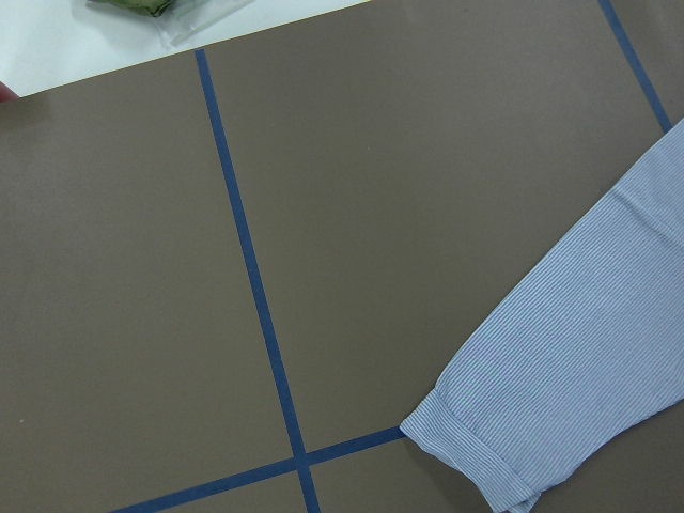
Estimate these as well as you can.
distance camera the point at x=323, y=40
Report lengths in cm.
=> I'd estimate 49.2 centimeters.
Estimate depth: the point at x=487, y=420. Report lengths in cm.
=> That's 40.1 centimeters.
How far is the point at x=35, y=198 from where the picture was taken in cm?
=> 46.3 centimeters.
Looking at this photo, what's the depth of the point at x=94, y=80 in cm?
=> Around 49.0 centimeters.
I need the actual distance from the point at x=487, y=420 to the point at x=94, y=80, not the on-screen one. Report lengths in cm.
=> Around 48.3 centimeters.
